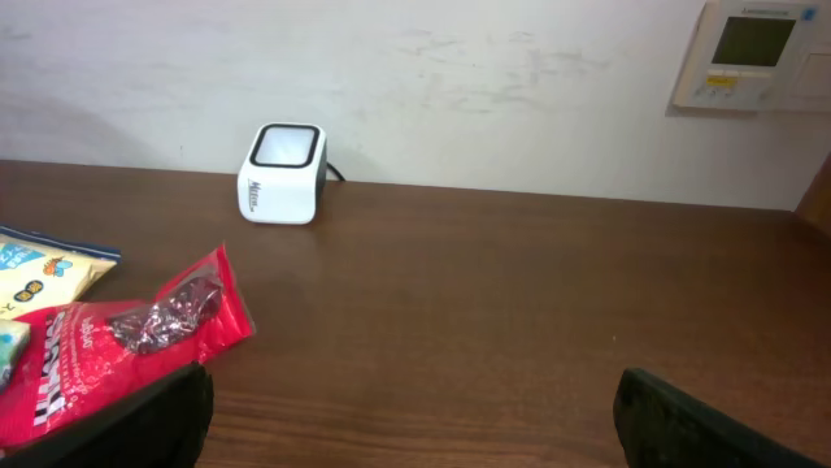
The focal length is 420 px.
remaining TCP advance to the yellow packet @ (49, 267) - 22 cm
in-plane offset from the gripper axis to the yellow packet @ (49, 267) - left 29 cm and down 9 cm
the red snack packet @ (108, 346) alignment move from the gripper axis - left 20 cm and down 11 cm
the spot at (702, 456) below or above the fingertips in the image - below
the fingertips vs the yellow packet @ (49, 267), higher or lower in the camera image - lower
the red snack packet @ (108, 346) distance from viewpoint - 27 cm
